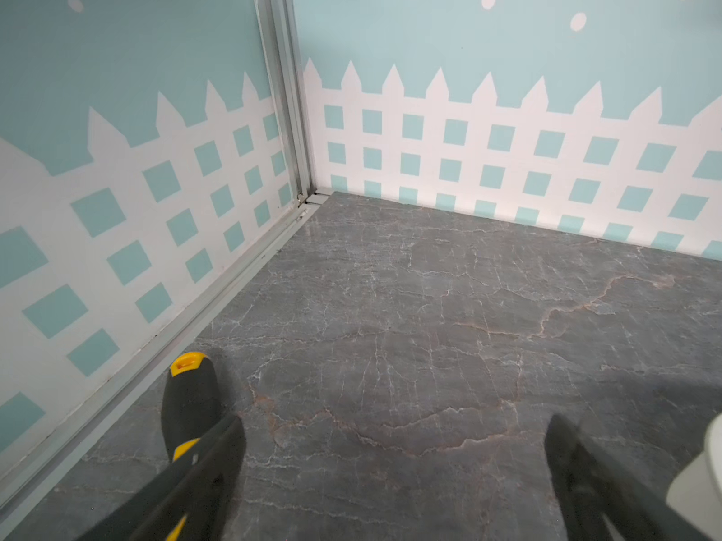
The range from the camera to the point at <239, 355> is 10 inches.
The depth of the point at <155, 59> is 11 inches.
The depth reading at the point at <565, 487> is 3 inches.
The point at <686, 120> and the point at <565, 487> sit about 17 inches from each other.
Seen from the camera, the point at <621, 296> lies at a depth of 11 inches.
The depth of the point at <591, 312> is 11 inches.
